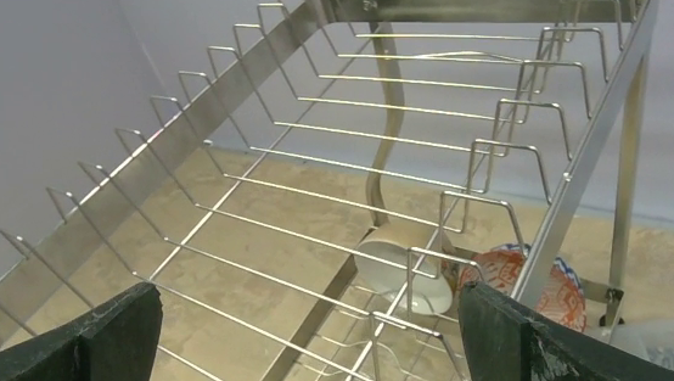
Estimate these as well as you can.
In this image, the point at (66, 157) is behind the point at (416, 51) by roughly 18.7 cm.
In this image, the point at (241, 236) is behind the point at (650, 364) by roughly 72.1 cm.
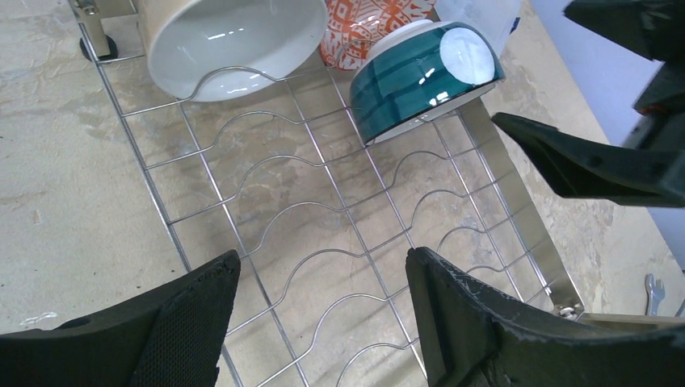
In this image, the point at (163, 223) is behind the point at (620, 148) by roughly 6.6 cm.
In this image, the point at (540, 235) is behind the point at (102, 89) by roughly 16.1 cm.
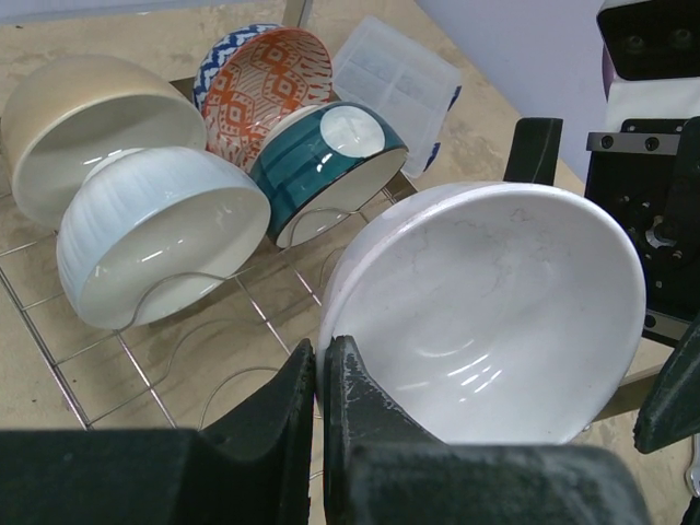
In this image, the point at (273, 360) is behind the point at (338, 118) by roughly 6.3 cm.
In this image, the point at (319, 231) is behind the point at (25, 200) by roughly 12.2 cm.
